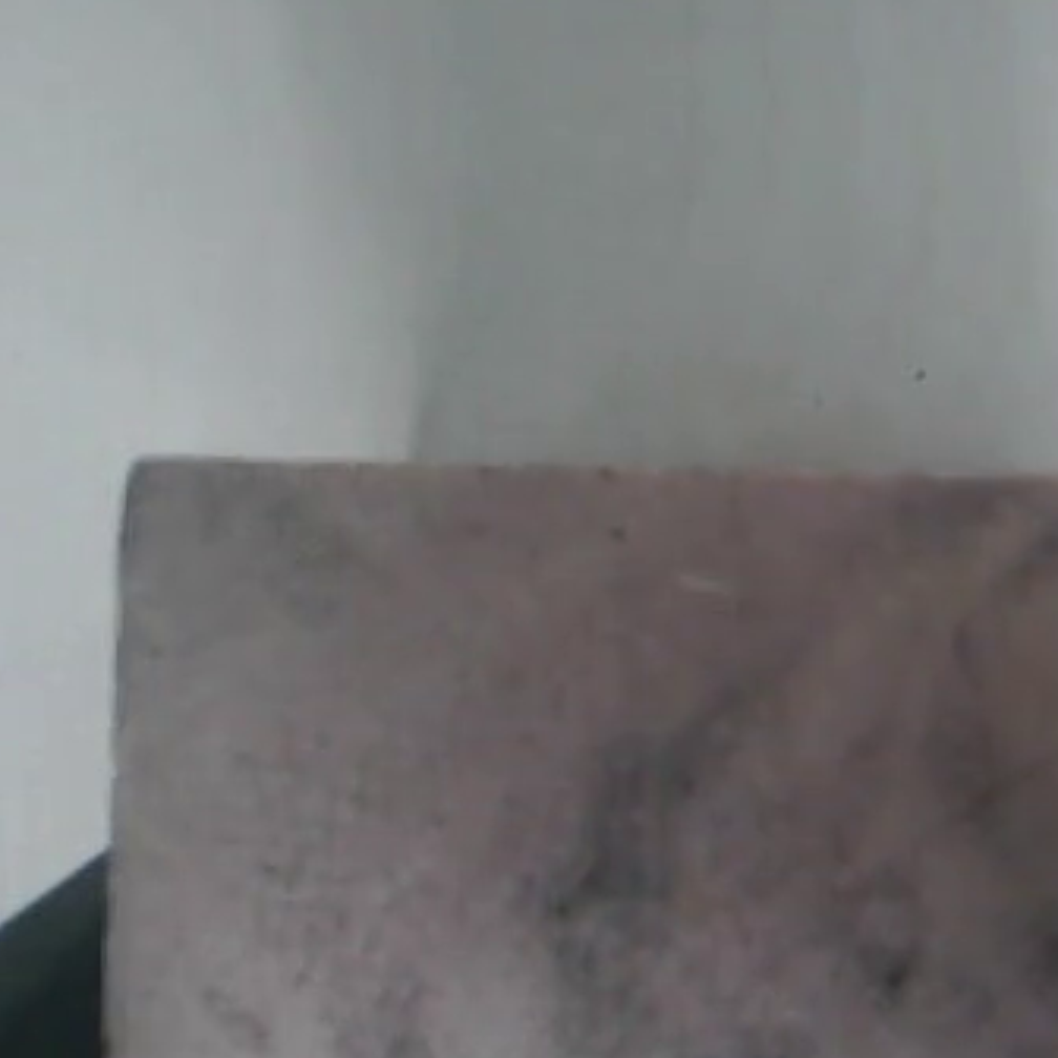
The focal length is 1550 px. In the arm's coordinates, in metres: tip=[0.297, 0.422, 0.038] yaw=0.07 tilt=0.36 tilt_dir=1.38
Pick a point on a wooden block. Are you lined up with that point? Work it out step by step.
Wooden block: pixel (760, 895)
Going straight down, the gripper lands at: (681, 776)
Error right in the image: about -0.004 m
Error up in the image: about 0.013 m (measured in the arm's xy plane; from this camera angle, the point appears below the landing spot)
Image right, in the arm's axes = (cos(yaw), sin(yaw)) = (cos(0.07), sin(0.07)) = (0.998, 0.070)
Image up, in the arm's axes = (-sin(yaw), cos(yaw)) = (-0.070, 0.998)
Move = error right * image right + error up * image up = -0.004 * (0.998, 0.070) + 0.013 * (-0.070, 0.998) = (-0.005, 0.013) m
Target = tip + move = (0.297, 0.422) + (-0.005, 0.013) = (0.292, 0.435) m
Length of the move = sqrt((-0.005)^2 + 0.013^2) = 0.014 m
Lined up (within 0.02 m)? 0.014 < 0.02, so yes
